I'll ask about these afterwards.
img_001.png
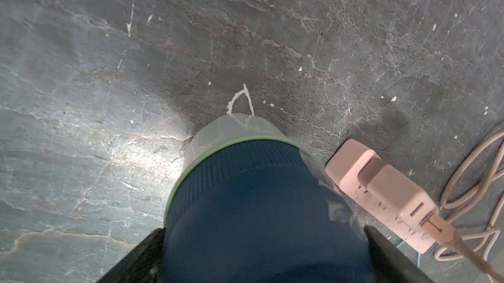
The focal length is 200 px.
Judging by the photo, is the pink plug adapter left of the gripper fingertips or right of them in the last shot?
right
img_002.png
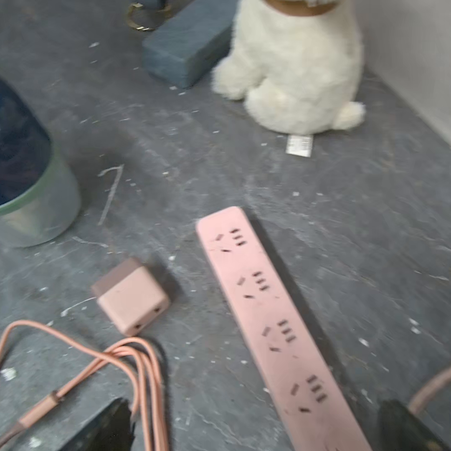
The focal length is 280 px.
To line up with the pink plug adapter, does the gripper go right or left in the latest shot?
left
